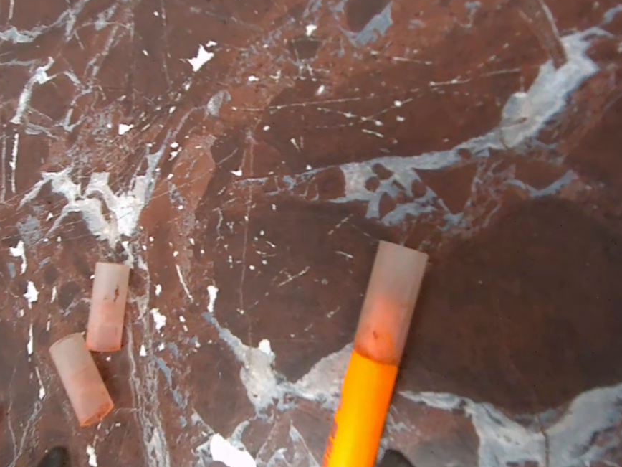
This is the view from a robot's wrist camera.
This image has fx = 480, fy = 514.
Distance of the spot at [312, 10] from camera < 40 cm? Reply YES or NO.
YES

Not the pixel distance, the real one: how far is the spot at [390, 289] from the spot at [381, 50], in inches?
My estimate is 3 in.

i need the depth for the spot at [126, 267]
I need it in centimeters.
Somewhere near 21 cm.

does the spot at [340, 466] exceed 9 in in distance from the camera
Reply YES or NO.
NO

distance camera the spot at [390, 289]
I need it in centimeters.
16 cm from the camera.

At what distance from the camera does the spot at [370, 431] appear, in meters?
Roughly 0.17 m.

